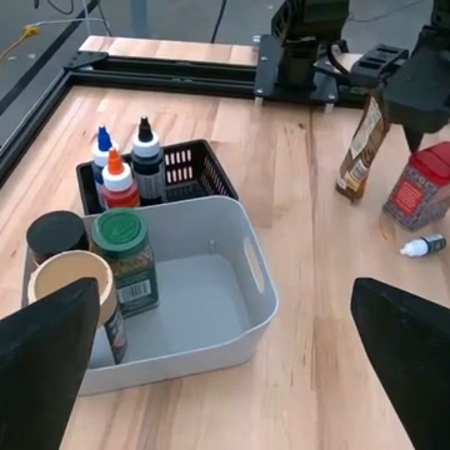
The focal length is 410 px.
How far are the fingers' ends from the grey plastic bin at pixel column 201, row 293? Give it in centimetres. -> 29.7 cm
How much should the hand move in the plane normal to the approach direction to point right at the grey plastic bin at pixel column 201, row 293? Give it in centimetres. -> left by 0.1 cm / down by 14.2 cm
